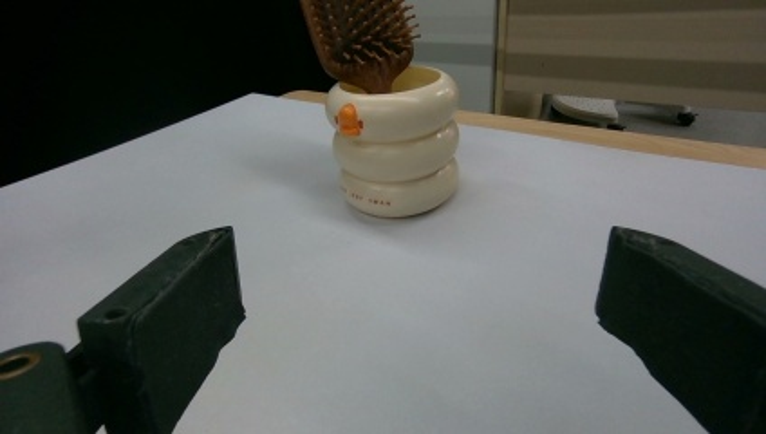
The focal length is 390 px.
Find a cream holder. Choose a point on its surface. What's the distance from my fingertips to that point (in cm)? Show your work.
Where the fingertips would meet: at (413, 239), depth ≈ 11.2 cm
Cream holder: at (398, 134), depth ≈ 27.3 cm
Ahead = object depth - fingertip depth = 27.3 - 11.2 = 16.1 cm
Right of the fingertips ≈ 0.2 cm
Down from the fingertips ≈ -6.3 cm
Straight-line distance = √(ahead² + right² + down²) = √(16.1² + 0.2² + (-6.3)²) = 17.3 cm
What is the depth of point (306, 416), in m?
0.19
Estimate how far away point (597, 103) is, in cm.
181.5
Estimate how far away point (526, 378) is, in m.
0.19
